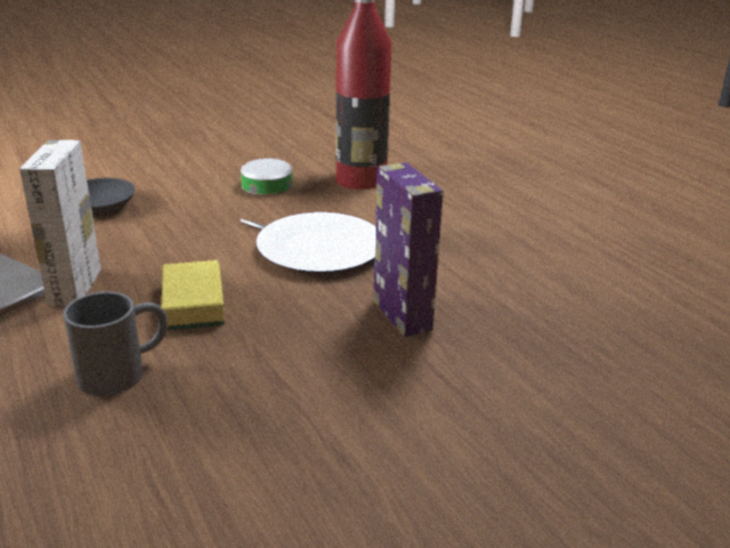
<question>Which is nearer in depth, the bowl near (108, 194) or the sponge near (193, 295)?</question>
<answer>sponge</answer>
<question>Quick one: depth of the can near (267, 177)? Measure in mm.</question>
<answer>1281</answer>
<question>Give the depth of the point at (98, 233) relative to the camera. Measure in mm.</question>
<answer>1168</answer>
<question>Estimate depth: the box near (61, 220). Measure in mm.</question>
<answer>932</answer>
<question>Estimate the distance from the camera to the point at (422, 280). Measure in mm.</question>
<answer>917</answer>
<question>How far is the sponge near (193, 295) located from the point at (274, 170)? Measure in mm.</question>
<answer>398</answer>
<question>Say how far the box near (61, 220) is from the can near (267, 177). Measure in mm.</question>
<answer>413</answer>
